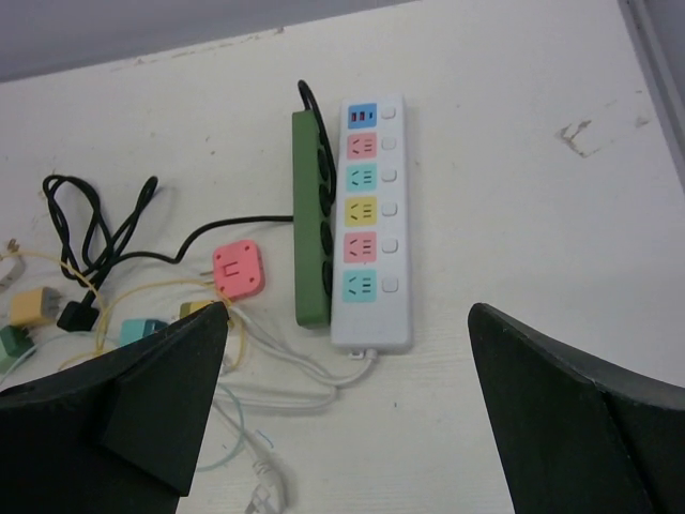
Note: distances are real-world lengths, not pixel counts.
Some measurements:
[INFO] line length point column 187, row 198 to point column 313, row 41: 286mm
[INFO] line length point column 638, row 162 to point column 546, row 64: 164mm
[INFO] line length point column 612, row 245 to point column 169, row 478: 451mm
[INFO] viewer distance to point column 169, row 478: 103mm
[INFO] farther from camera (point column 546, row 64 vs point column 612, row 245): Point column 546, row 64
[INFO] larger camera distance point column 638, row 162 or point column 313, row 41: Point column 313, row 41
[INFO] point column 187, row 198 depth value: 543mm
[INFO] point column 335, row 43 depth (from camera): 587mm
